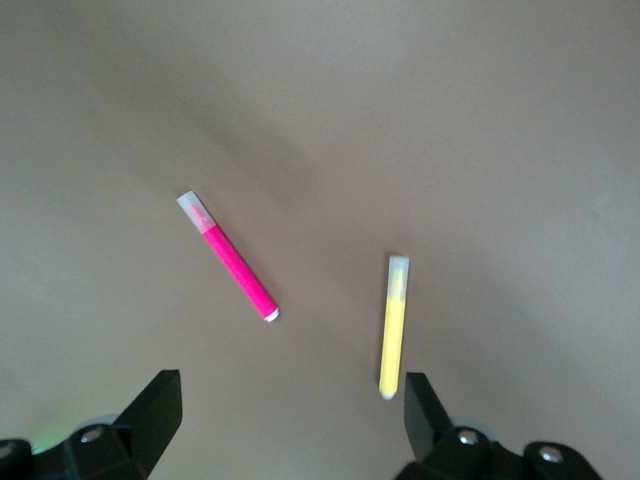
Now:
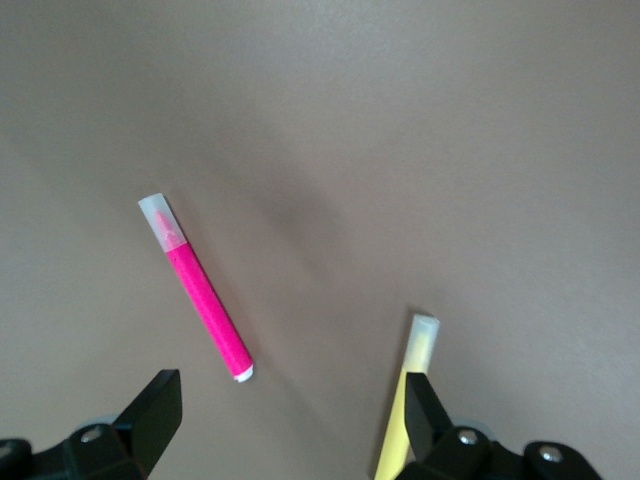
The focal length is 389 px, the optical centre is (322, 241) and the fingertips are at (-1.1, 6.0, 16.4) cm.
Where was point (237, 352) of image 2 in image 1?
[264, 301]
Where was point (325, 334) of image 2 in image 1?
[326, 278]
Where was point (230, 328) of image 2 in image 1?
[257, 283]
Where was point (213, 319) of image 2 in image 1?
[243, 278]
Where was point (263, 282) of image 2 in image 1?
[276, 245]
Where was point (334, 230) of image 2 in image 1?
[324, 198]
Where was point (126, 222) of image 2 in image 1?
[169, 216]
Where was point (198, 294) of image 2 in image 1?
[230, 261]
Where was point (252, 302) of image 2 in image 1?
[270, 262]
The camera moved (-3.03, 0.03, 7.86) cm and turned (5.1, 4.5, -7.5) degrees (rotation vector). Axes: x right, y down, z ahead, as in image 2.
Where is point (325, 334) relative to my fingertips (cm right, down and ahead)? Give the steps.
Same point in image 1: (326, 278)
Lens distortion: small
Corrected for the turn = (326, 278) rotated by (-5.1, -4.5, 7.5) degrees = (288, 312)
Disparity in x = 288 - 325 = -37 px
Pixels from centre = 288 - 322 = -34 px
Depth = (focal length · move right - pixels from centre · move ahead) / disparity = (389 · (-3.03) - (-34) · 7.86) / (-37) = (-1178.67 - (-267.24)) / (-37) = -911.43 / (-37) = 24.6 cm
Right of the camera = (x - centre x) · depth / focal length = (325 - 322) · 24.6 / 389 = 0.2 cm
Down from the camera = (y - centre y) · depth / focal length = (334 - 241) · 24.6 / 389 = 5.9 cm
From the fingertips = (right, down, depth) - fingertips = (0.2, 5.9, 24.6) - (-1.1, 6.0, 16.4) = (1.3, -0.1, 8.2) cm
Between the fingers? no
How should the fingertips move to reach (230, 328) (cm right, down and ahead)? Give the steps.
Same point in image 1: (257, 283)
Lens distortion: small
Corrected for the turn = (257, 283) rotated by (-5.1, -4.5, 7.5) degrees = (217, 308)
Disparity in y = 308 - 328 = -20 px
Pixels from centre = 308 - 241 = 67 px
Depth = (focal length · move down - pixels from centre · move ahead) / disparity = (389 · 0.03 - 67 · 7.86) / (-20) = (11.67 - 526.62) / (-20) = -514.95 / (-20) = 25.7 cm
Right of the camera = (x - centre x) · depth / focal length = (230 - 322) · 25.7 / 389 = -6.1 cm
Down from the camera = (y - centre y) · depth / focal length = (328 - 241) · 25.7 / 389 = 5.7 cm
From the fingertips = (right, down, depth) - fingertips = (-6.1, 5.7, 25.7) - (-1.1, 6.0, 16.4) = (-5.0, -0.3, 9.3) cm
Between the fingers? no
